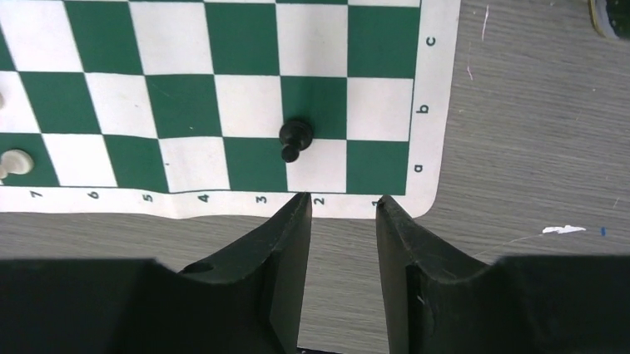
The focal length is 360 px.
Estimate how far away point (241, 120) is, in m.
0.210
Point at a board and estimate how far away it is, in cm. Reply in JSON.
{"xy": [172, 51], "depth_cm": 19.3}
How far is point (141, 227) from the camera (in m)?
0.244
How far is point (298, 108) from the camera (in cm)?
20.6
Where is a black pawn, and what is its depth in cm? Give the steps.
Position in the image: (295, 131)
Endpoints: (281, 128), (304, 149)
Size in the image = sqrt((304 - 281)^2 + (149 - 128)^2) = 31 px
True size ≈ 1.8 cm
Distance = focal length * true size / size in the image = 360 * 1.8 / 31 = 20.9 cm
